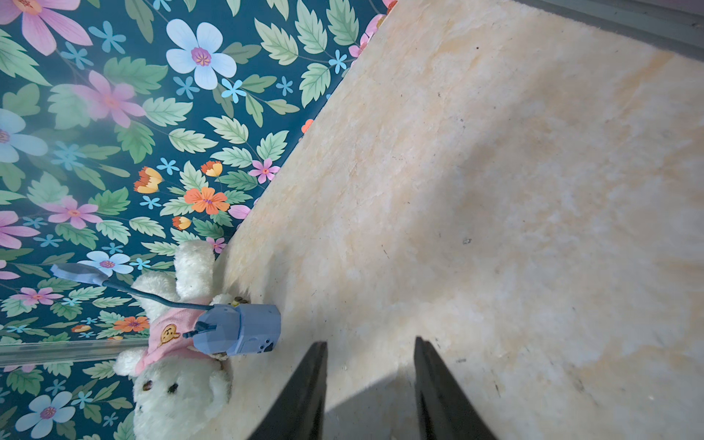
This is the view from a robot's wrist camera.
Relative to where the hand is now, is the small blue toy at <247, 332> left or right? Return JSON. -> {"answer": "left"}
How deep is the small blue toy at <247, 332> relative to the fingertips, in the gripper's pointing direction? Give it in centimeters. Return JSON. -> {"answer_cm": 15.9}
